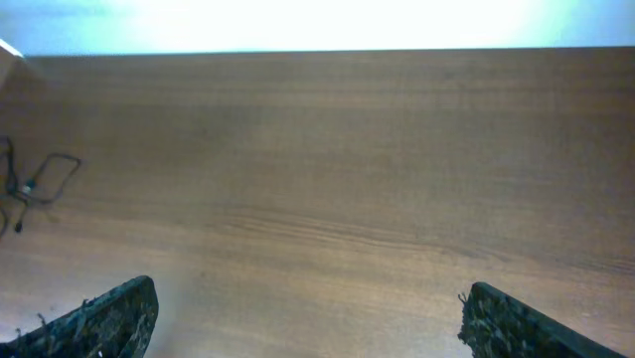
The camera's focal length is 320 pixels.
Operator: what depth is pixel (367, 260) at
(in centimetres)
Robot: About 53.7 cm.
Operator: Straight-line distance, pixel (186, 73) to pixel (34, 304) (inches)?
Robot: About 22.5 in.
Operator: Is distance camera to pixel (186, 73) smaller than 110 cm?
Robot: Yep.
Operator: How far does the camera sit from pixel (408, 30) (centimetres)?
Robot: About 64.5 cm.
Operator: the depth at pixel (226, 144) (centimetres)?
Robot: About 67.4 cm.
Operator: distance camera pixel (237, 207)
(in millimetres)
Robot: About 614 mm.
